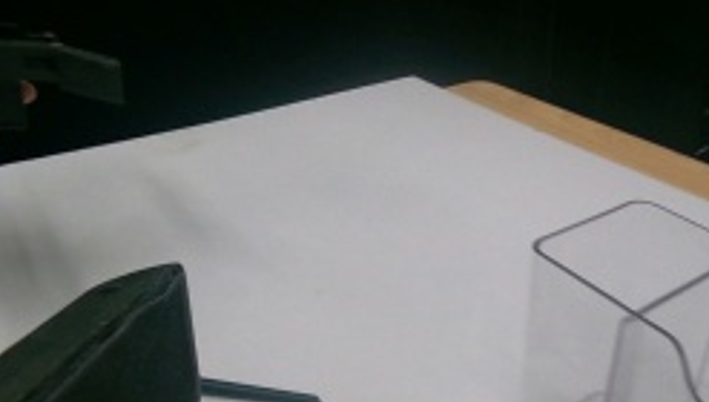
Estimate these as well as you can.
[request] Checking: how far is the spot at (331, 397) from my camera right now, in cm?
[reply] 29.1 cm.
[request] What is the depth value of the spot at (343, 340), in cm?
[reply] 32.6 cm.
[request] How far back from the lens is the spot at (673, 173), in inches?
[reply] 19.7 in.
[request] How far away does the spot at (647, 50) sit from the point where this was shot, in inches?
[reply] 58.6 in.
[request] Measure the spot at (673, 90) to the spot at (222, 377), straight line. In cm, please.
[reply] 149.6 cm.
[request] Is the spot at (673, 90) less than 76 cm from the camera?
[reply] Nope.
